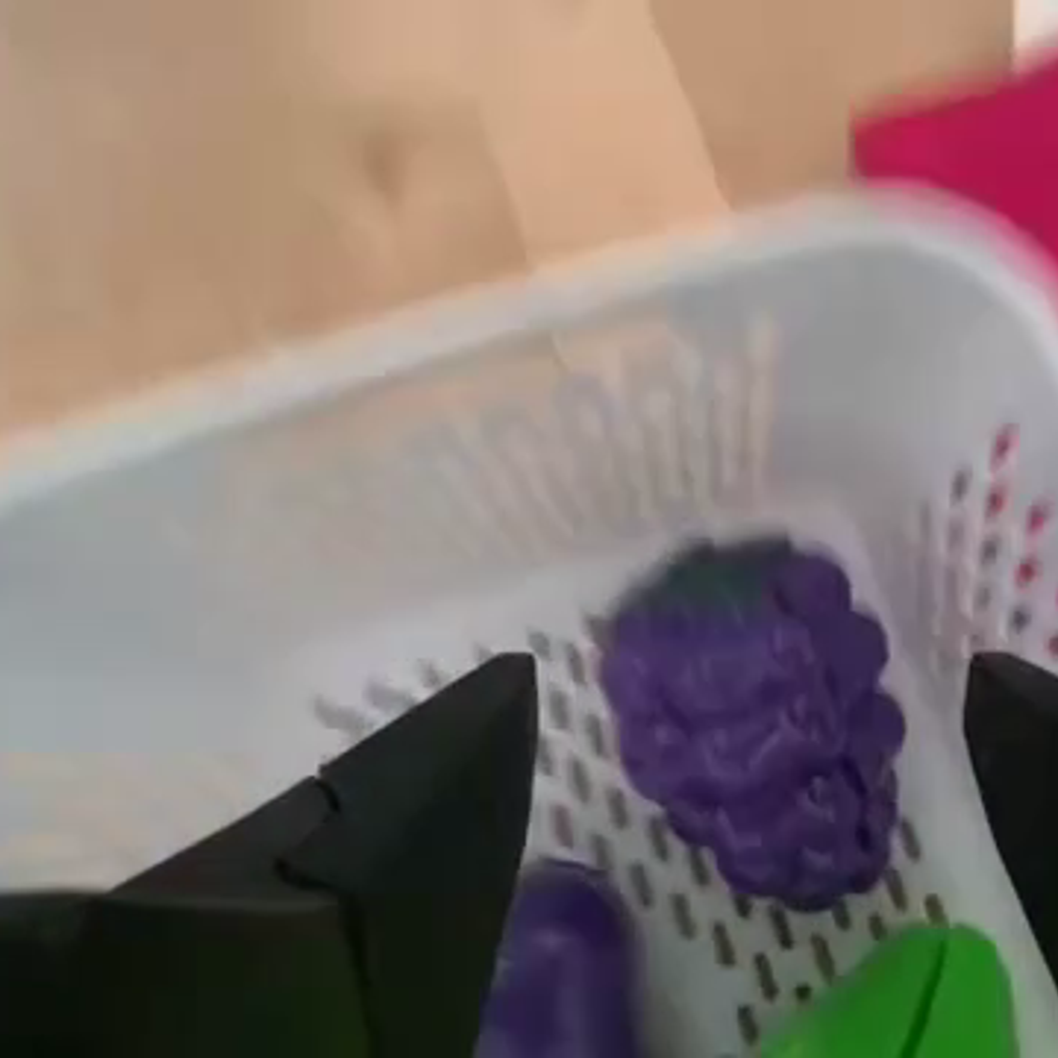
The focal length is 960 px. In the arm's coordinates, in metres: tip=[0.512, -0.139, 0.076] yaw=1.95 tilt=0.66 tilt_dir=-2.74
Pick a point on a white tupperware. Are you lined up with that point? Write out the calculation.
White tupperware: at (113, 621)
Where the gripper would land if lowered vertically: (754, 724)
Error right in the picture: about -0.094 m
Error up in the picture: about 0.016 m
Picture right, in the arm's axes = (cos(yaw), sin(yaw)) = (cos(1.95), sin(1.95)) = (-0.370, 0.929)
Picture up, in the arm's axes = (-sin(yaw), cos(yaw)) = (-0.929, -0.370)
Move = error right * picture right + error up * picture up = -0.094 * (-0.370, 0.929) + 0.016 * (-0.929, -0.370) = (0.020, -0.093) m
New position = tip + move = (0.512, -0.139) + (0.020, -0.093) = (0.532, -0.232) m
Length of the move = sqrt(0.020^2 + (-0.093)^2) = 0.095 m
Lined up (within 0.02 m)? 0.095 >= 0.02, so no
